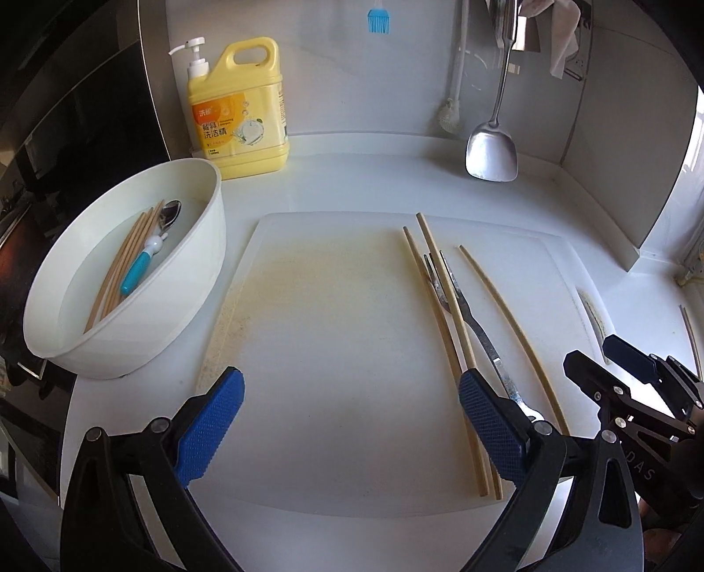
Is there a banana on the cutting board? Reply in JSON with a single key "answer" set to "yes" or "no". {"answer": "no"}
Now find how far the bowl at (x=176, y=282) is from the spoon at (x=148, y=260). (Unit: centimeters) Approx. 9 cm.
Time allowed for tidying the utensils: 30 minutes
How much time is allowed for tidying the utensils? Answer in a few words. 30 minutes
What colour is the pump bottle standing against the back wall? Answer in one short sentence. The pump bottle is yellow.
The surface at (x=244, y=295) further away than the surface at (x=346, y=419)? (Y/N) Y.
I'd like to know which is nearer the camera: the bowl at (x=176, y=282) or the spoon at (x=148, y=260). The bowl.
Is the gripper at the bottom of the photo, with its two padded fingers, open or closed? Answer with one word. Open
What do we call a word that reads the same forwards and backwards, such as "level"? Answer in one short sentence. It is called a palindrome.
